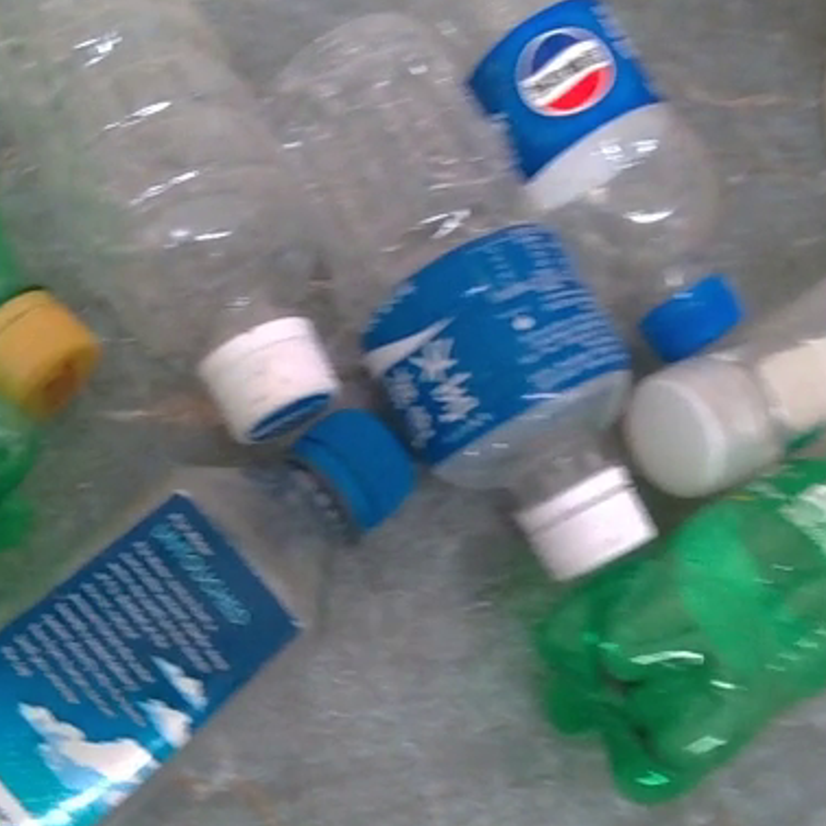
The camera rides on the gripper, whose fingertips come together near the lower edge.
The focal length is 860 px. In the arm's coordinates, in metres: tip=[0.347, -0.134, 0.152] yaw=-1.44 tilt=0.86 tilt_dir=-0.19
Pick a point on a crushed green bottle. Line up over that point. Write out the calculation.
Crushed green bottle: pixel (722, 626)
Spot straight below the gripper: (218, 803)
Offset right in the picture: about 0.114 m
Offset up in the picture: about 0.040 m
Picture right, in the arm's axes = (cos(yaw), sin(yaw)) = (cos(-1.44), sin(-1.44)) = (0.130, -0.991)
Picture up, in the arm's axes = (-sin(yaw), cos(yaw)) = (0.991, 0.130)
Move = offset right * picture right + offset up * picture up = 0.114 * (0.130, -0.991) + 0.040 * (0.991, 0.130) = (0.054, -0.108) m
Target = tip + move = (0.347, -0.134) + (0.054, -0.108) = (0.401, -0.242) m
Length of the move = sqrt(0.054^2 + (-0.108)^2) = 0.121 m
Lined up to begin with (within 0.02 m)? 0.121 >= 0.02, so no
